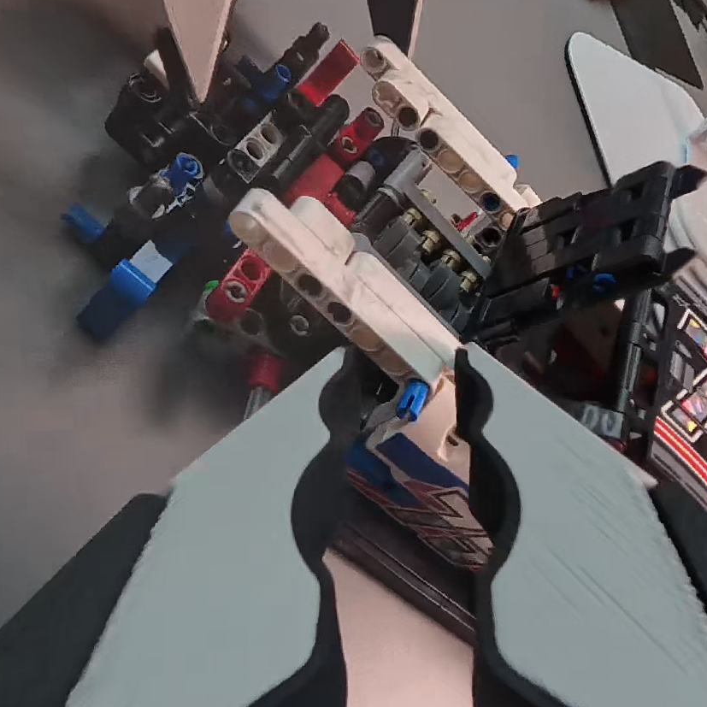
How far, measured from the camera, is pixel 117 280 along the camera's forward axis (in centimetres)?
14.6

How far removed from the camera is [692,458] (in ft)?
0.518

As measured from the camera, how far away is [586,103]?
1.179 feet

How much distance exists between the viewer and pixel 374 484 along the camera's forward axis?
16.5 centimetres

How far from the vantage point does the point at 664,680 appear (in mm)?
64

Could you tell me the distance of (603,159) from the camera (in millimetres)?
350

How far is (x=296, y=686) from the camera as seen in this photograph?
0.067m

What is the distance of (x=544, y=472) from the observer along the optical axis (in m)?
0.095
